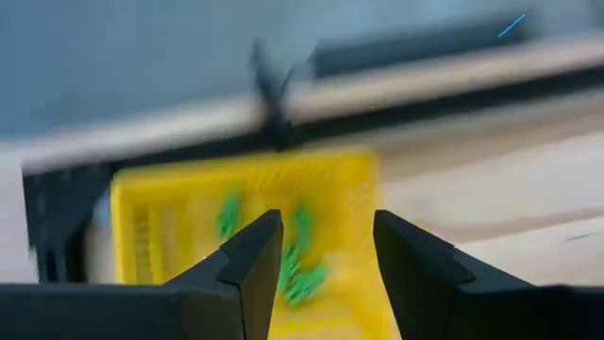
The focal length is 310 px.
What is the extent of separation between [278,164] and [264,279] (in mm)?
115

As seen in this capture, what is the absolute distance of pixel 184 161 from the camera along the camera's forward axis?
217 millimetres

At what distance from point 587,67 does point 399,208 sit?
0.565 ft

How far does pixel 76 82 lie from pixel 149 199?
125mm

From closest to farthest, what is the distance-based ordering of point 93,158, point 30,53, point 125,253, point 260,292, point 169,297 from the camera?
point 169,297, point 260,292, point 125,253, point 93,158, point 30,53

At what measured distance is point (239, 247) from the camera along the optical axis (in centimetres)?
7.4

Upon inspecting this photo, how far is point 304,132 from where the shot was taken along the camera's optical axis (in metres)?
0.219

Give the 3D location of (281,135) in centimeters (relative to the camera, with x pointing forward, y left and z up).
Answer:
(21.0, 1.5, 2.5)

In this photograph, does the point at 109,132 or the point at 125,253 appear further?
the point at 109,132

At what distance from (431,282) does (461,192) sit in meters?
0.178

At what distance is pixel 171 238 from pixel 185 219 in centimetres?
1.6

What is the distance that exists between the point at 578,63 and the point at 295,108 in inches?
8.21

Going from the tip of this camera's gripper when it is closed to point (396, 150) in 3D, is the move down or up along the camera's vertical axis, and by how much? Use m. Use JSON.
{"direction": "up", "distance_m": 0.035}

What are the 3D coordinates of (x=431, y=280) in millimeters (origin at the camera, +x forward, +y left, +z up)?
(69, -29, -24)

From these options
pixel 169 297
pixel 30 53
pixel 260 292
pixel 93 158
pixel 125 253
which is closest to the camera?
pixel 169 297

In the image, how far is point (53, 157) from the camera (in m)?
0.209

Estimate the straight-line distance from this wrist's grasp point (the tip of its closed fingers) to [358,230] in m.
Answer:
0.109

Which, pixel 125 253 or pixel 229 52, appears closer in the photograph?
pixel 125 253

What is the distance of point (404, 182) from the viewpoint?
22.4 centimetres

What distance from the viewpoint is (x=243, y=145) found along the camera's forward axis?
21.7 centimetres

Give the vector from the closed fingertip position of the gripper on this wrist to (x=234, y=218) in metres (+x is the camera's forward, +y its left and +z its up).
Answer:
(0.102, 0.058, -0.013)

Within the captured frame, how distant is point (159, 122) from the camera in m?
0.208

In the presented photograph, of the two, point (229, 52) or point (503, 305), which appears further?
point (229, 52)

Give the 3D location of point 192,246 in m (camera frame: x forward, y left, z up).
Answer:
(0.212, 0.078, -0.051)

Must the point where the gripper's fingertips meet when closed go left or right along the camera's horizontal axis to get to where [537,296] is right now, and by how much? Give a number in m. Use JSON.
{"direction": "right", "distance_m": 0.023}

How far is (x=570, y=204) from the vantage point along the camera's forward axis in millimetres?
225

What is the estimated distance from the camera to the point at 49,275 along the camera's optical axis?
0.680 ft
